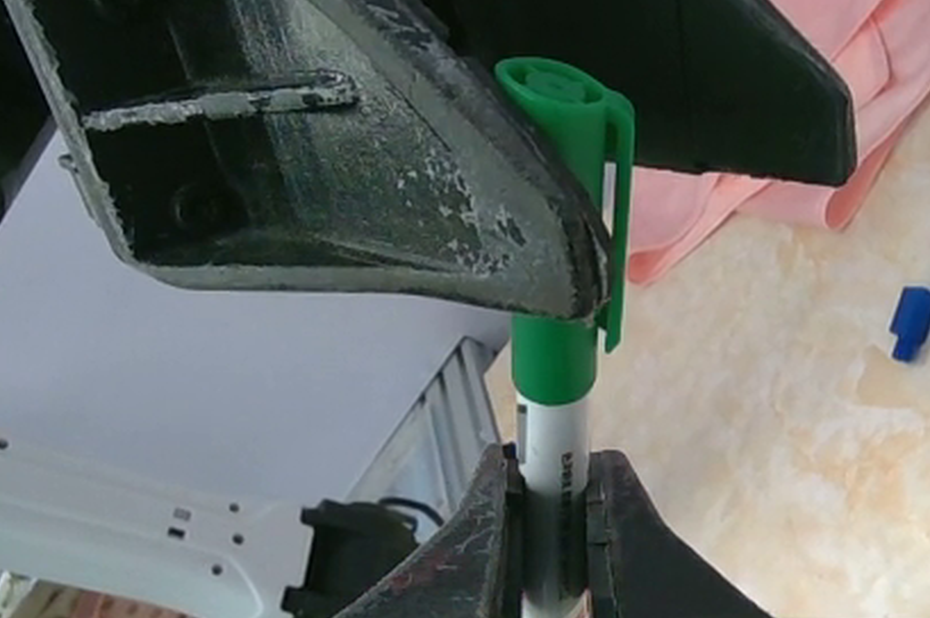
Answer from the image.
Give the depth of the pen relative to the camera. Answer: Roughly 9 centimetres
